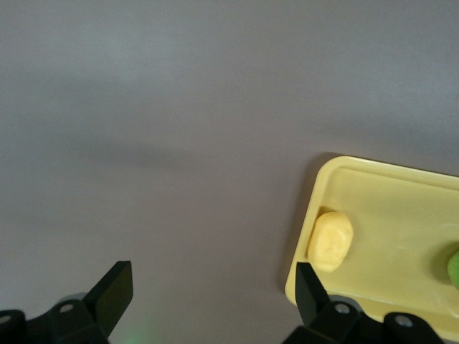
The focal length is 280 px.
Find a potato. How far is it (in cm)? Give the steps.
Position in the image: (330, 239)
Opposite edges: (320, 269), (340, 212)
Size in pixels = √((340 − 320)² + (269 − 212)²) = 60 px
Real size ≈ 9.2 cm
Depth = focal length × real size / size in pixels = 280 × 9.2 / 60 = 42.9 cm
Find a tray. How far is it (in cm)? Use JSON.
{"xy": [402, 209], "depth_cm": 40.5}
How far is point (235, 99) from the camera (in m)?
0.399
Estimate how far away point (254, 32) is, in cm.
36.9
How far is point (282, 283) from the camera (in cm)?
46.0
